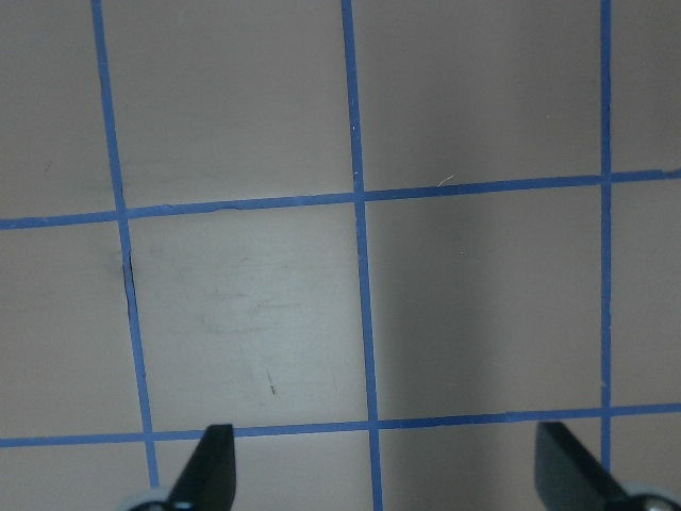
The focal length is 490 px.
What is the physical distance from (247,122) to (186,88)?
0.220 feet

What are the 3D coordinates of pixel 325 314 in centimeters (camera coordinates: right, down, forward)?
(-2.1, 6.1, 50.3)

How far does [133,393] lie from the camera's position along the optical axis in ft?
1.704

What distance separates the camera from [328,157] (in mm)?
483

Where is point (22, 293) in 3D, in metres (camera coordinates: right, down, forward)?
(-0.334, 0.040, 0.509)

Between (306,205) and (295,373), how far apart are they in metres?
0.174

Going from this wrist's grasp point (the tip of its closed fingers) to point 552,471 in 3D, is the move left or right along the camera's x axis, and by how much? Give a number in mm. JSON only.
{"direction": "right", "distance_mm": 44}

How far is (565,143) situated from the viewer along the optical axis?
0.475 m

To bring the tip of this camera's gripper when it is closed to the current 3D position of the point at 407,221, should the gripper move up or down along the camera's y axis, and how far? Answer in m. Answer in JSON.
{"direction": "up", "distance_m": 0.091}

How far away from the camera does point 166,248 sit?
49.9cm

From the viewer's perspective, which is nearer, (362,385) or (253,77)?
(253,77)

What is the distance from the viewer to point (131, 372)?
20.33 inches

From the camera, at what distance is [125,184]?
0.492 meters

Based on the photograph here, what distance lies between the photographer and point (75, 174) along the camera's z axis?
49.2cm

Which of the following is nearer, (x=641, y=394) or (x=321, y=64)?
(x=321, y=64)

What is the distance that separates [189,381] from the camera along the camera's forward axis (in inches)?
20.31

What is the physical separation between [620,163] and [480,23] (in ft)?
0.625

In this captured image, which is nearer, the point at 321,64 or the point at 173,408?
the point at 321,64

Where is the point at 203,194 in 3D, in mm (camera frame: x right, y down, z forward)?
(-141, -60, 491)

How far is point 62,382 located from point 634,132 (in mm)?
633

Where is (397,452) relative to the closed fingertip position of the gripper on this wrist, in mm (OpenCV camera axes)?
(43, 151, 359)

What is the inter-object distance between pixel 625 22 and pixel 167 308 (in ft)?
1.720

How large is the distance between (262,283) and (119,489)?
0.279m

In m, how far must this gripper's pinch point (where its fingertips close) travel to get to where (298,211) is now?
0.350

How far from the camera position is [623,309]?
19.42 inches
